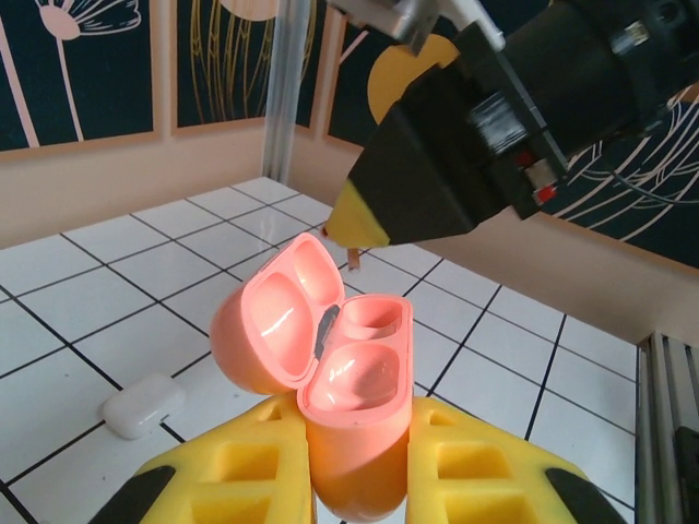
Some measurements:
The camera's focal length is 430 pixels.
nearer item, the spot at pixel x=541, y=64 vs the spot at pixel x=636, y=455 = spot at pixel x=541, y=64
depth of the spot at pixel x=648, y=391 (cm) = 51.9
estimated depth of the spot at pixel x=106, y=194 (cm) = 61.1
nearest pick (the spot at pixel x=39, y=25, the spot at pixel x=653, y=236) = spot at pixel x=39, y=25
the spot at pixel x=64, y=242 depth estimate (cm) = 54.6
